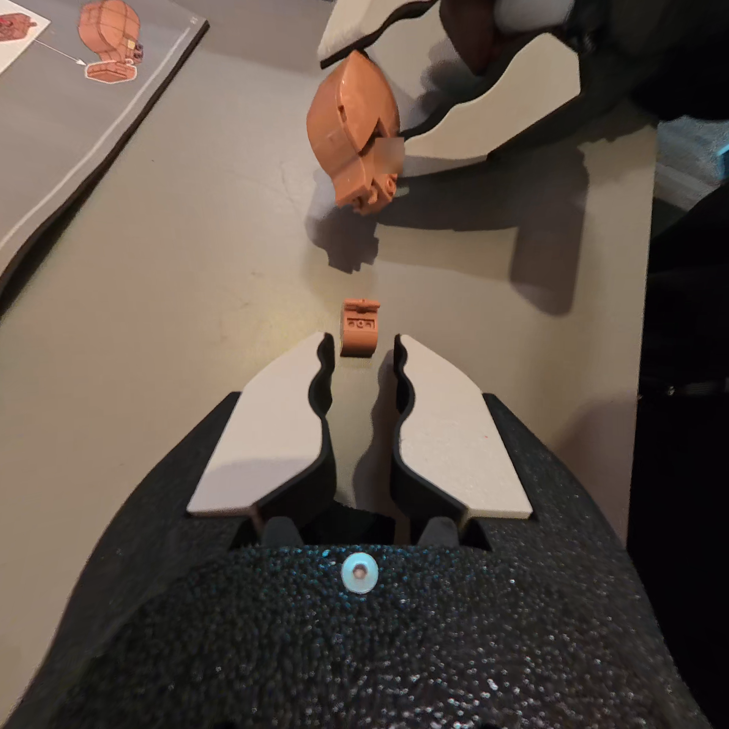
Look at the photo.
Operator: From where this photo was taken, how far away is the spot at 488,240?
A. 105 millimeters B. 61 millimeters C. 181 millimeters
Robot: C
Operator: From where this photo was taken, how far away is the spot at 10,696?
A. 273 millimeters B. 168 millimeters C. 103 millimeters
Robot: C
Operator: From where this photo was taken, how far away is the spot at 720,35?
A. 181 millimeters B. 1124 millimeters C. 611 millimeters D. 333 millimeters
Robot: A
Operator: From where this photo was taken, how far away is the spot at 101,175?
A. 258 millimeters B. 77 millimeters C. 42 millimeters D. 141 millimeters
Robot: D
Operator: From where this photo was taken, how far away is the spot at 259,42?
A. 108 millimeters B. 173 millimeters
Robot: B
